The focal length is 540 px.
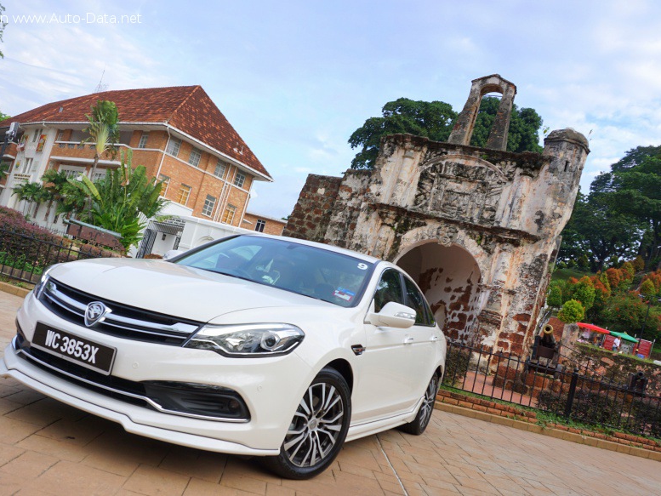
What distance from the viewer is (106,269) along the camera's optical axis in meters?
3.44

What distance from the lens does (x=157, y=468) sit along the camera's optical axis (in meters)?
3.10

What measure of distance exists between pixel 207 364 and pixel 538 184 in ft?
42.3

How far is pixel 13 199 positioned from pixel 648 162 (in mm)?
59432

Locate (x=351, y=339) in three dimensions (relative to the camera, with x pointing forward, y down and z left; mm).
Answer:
(3635, 608, -143)

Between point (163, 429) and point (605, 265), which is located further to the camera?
point (605, 265)

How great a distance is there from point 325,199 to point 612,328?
26.3m

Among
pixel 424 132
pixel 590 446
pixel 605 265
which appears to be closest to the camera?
pixel 590 446

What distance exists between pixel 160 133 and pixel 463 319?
2280 centimetres

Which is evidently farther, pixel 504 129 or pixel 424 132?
pixel 424 132

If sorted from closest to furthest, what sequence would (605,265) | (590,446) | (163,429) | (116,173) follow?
(163,429) < (590,446) < (116,173) < (605,265)

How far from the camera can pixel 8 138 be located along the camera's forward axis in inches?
909

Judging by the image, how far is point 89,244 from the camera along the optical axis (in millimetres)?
14432

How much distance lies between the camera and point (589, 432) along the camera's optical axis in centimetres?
934

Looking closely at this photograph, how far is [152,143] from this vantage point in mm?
31850

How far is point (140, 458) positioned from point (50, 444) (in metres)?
0.49

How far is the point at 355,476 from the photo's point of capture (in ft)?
12.8

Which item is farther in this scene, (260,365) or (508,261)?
(508,261)

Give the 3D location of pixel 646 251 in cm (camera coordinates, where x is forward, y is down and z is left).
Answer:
(5970, 37, -3501)

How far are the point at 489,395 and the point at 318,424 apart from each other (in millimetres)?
7794

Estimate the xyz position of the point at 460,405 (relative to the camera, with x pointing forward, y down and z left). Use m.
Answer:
(9.09, 2.64, -2.19)

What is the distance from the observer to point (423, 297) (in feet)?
19.0

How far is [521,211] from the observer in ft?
45.8
